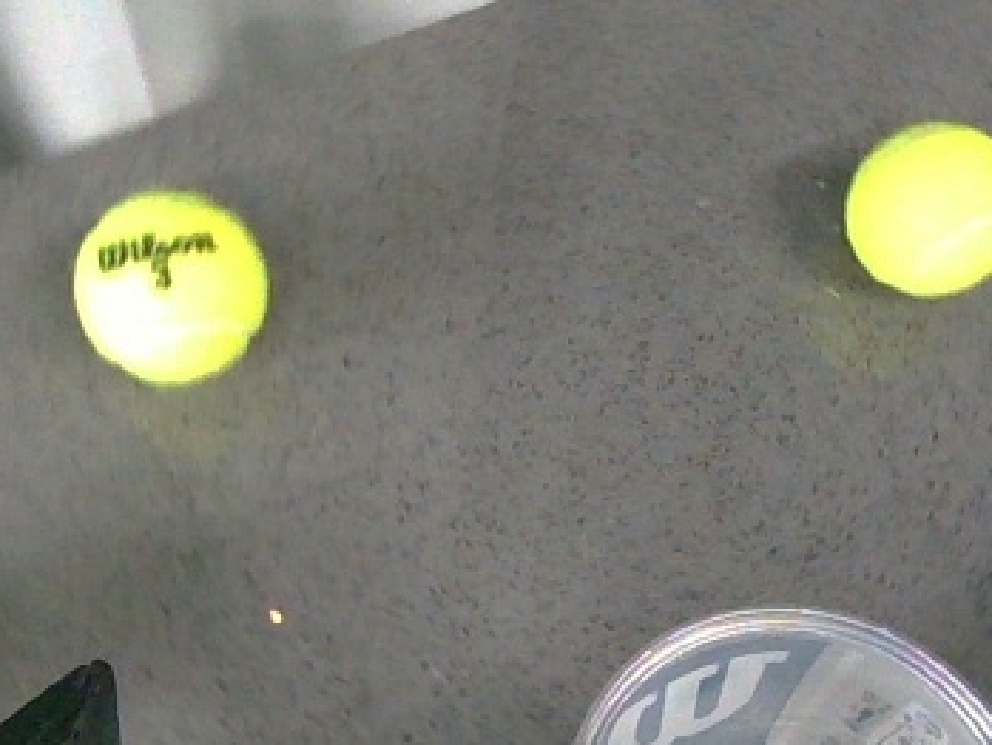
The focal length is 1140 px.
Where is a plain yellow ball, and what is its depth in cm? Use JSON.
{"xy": [936, 203], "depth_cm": 42.8}
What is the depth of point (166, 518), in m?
0.416
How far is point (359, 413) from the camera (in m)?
0.441
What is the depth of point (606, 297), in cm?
47.2
